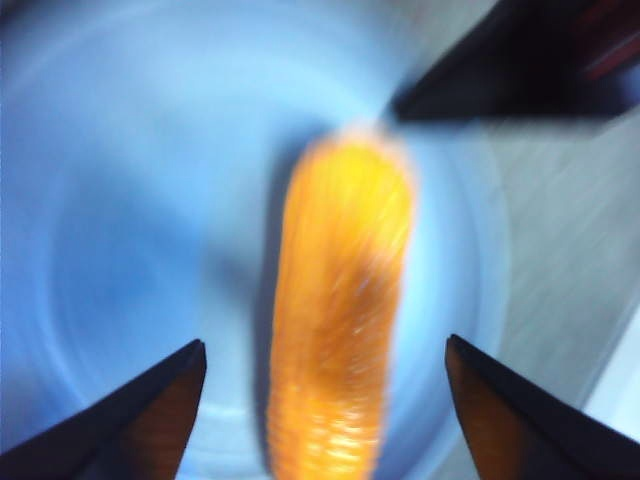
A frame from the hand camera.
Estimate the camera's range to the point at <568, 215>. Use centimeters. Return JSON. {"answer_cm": 32.2}
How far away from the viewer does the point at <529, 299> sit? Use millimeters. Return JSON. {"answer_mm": 297}
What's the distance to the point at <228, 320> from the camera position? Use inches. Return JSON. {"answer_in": 8.1}
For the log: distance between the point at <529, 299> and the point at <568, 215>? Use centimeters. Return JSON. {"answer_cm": 7.3}
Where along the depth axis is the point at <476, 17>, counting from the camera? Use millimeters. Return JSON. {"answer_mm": 332}
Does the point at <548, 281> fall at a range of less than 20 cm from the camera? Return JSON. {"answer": false}
